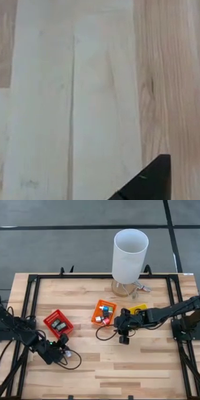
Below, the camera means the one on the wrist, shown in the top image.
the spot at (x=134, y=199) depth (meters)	0.07
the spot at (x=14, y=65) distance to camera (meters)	0.24
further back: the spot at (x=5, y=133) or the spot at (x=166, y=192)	spot at (x=5, y=133)
